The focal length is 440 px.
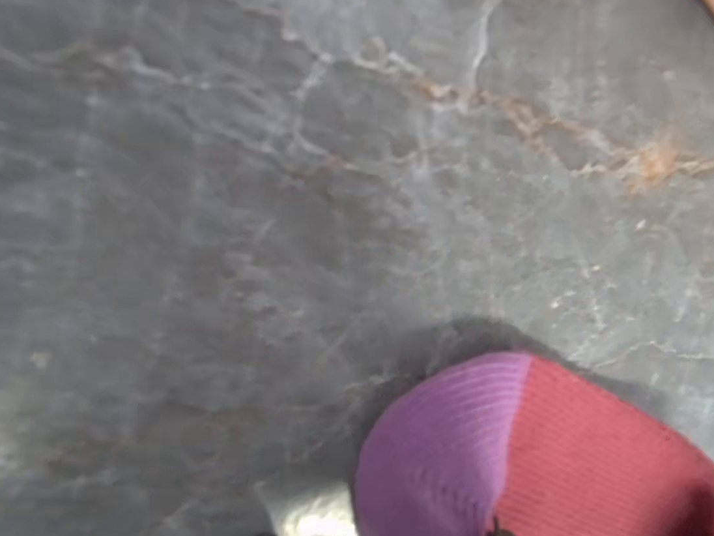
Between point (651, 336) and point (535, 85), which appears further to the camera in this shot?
point (651, 336)

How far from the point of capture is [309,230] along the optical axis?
90 millimetres

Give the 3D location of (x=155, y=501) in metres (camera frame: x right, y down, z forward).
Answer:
(-0.040, 0.043, 0.084)

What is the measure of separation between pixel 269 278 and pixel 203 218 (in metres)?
0.016

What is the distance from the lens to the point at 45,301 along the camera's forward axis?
0.248ft

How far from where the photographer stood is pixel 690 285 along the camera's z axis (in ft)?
0.433

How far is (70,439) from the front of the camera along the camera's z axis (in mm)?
78

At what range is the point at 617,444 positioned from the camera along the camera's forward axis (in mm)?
116

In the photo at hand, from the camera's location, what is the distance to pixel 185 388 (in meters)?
0.084

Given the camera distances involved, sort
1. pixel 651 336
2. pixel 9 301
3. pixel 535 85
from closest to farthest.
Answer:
1. pixel 9 301
2. pixel 535 85
3. pixel 651 336

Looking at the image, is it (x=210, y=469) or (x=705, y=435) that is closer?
(x=210, y=469)

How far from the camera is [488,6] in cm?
9.9

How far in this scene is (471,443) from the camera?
0.097 metres

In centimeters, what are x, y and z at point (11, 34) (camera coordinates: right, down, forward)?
(-5.2, -3.3, 7.2)

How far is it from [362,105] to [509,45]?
0.038 m

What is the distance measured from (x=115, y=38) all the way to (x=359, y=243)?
0.173ft

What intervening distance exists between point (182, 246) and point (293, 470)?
50mm

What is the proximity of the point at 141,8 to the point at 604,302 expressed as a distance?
4.85 inches

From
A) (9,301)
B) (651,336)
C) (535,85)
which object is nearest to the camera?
(9,301)

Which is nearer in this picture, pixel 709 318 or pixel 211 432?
pixel 211 432

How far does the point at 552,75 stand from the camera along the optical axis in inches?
4.19

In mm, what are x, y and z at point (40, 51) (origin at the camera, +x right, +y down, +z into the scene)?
(-49, -31, 73)

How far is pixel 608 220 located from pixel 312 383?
0.088m
